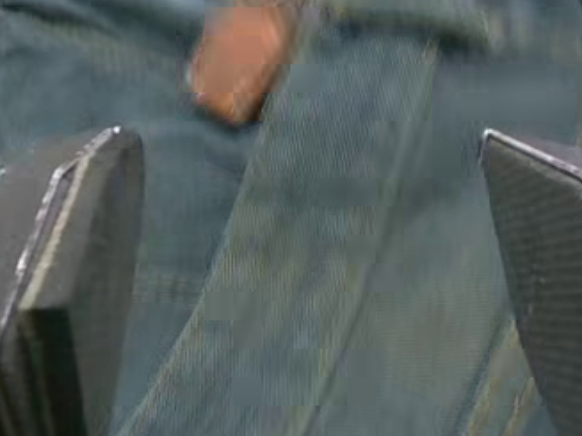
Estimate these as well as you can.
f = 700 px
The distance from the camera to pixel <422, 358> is 0.201m.
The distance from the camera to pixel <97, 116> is 0.269m.
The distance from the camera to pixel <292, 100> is 0.254m.
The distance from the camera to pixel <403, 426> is 0.192m.
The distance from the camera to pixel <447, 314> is 0.206m.
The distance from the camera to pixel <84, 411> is 0.068m.
